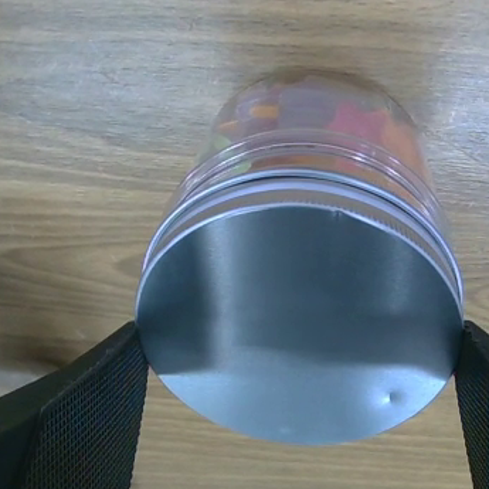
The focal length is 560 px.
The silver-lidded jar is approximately seven centimetres in width.
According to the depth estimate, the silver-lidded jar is twelve centimetres from the camera.
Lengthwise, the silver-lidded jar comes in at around eleven centimetres.
